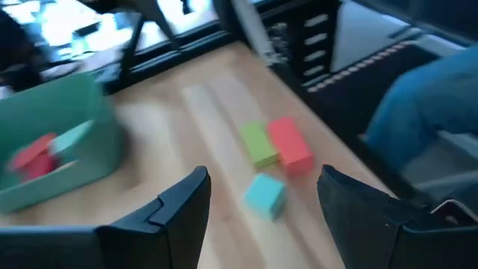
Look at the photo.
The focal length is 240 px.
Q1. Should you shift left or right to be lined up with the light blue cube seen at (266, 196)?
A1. right

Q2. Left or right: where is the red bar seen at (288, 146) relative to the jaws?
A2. right

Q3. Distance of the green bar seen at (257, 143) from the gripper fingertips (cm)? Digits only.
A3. 18.1

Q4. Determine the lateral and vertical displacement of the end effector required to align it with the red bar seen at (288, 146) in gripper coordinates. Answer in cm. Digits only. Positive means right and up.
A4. (4.1, -4.4)

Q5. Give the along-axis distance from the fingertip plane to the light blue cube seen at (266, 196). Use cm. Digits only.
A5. 10.3

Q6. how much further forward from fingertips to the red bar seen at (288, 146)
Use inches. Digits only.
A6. 5.8

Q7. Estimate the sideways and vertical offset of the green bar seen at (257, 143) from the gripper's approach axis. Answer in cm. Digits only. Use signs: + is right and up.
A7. (0.8, -5.2)

